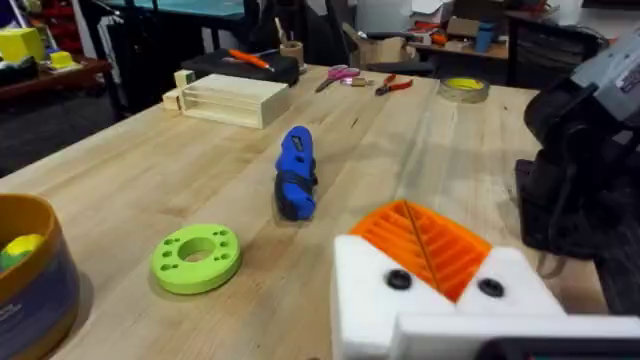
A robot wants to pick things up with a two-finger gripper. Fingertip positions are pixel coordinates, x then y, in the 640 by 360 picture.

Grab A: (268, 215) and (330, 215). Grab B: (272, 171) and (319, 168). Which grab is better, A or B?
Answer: B

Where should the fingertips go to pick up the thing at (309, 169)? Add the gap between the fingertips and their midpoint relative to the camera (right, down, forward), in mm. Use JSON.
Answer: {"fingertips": [[270, 176], [323, 174]], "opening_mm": 75, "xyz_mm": [-29, -12, 513]}

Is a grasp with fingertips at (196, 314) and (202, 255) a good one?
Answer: Yes

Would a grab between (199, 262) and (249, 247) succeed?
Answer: Yes

